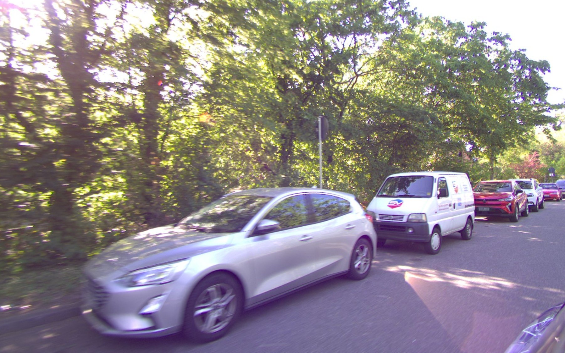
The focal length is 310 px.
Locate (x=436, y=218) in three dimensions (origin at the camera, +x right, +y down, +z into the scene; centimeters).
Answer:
(327, 86, 662)

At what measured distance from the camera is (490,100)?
19.0 metres

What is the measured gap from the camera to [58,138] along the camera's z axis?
467 centimetres

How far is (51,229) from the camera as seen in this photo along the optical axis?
497 cm

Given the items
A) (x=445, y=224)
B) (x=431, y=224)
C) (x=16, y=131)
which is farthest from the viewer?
(x=445, y=224)

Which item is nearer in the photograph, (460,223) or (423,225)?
(423,225)

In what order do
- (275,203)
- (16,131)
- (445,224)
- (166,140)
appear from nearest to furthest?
1. (275,203)
2. (16,131)
3. (445,224)
4. (166,140)

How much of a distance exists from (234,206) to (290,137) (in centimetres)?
662

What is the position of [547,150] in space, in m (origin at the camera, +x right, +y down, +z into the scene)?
(44.46, -4.27, 52.32)

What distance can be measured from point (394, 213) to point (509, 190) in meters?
8.05

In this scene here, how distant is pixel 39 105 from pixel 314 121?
5808 mm

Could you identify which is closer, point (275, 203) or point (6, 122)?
point (275, 203)

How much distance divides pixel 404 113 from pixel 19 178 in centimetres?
990

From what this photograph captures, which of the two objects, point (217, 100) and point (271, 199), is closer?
point (271, 199)

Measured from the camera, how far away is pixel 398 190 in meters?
7.18

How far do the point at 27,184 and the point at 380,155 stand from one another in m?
11.4

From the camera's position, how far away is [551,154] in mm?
50241

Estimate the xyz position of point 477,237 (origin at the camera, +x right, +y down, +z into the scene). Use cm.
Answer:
(521, 156, 835)

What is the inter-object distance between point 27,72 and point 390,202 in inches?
271

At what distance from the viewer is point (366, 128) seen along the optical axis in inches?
449

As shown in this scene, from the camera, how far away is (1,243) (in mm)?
4849

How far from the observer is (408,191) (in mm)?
8368

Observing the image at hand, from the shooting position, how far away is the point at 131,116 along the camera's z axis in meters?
5.45
